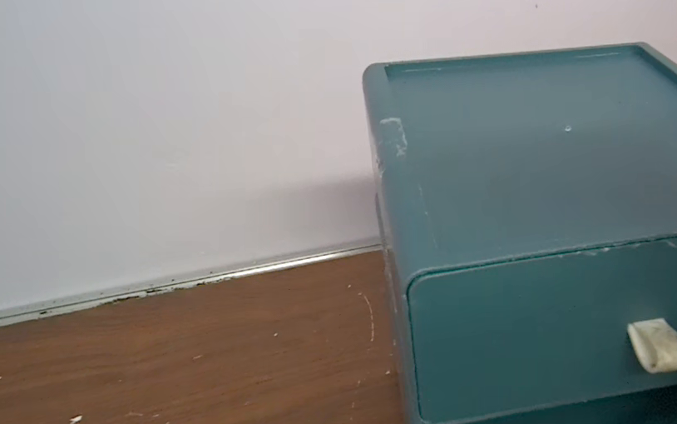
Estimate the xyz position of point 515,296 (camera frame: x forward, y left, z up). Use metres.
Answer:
(0.190, -0.063, -0.029)

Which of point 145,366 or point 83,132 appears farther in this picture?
point 83,132

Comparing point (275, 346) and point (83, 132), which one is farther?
point (83, 132)

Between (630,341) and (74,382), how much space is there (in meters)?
0.445

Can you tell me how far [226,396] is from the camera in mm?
456

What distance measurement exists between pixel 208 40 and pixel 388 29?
153mm

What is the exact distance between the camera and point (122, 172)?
565 millimetres

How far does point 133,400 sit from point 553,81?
38.2 centimetres

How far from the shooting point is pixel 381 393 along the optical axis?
0.431 metres

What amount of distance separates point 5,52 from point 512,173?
437mm

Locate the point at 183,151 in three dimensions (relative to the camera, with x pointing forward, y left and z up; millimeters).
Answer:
(562, 133, 46)

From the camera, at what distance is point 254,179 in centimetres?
58.1

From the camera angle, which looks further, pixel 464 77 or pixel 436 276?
pixel 464 77

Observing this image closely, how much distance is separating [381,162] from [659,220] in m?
0.118

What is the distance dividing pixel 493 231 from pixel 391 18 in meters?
0.368

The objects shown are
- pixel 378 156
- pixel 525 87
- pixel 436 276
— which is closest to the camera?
pixel 436 276

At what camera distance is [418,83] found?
12.61 inches

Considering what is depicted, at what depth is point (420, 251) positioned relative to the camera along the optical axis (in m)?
0.192

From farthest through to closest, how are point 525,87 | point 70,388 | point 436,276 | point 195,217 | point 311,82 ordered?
point 195,217 → point 311,82 → point 70,388 → point 525,87 → point 436,276

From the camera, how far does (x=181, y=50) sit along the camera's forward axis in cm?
52.4

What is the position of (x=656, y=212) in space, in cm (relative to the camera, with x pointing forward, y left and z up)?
(19.3, -12.0, 0.0)

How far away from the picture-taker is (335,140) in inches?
22.53

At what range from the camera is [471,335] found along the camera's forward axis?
197mm
